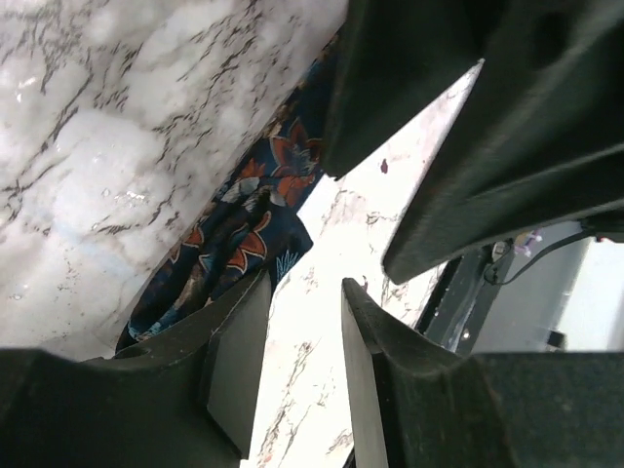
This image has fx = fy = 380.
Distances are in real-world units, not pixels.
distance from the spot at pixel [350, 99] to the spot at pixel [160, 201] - 8 centimeters
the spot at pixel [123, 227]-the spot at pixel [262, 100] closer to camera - the spot at pixel [123, 227]
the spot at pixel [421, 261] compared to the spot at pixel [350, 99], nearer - the spot at pixel [421, 261]
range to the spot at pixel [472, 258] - 38 centimeters
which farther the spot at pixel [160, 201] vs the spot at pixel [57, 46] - the spot at pixel [160, 201]
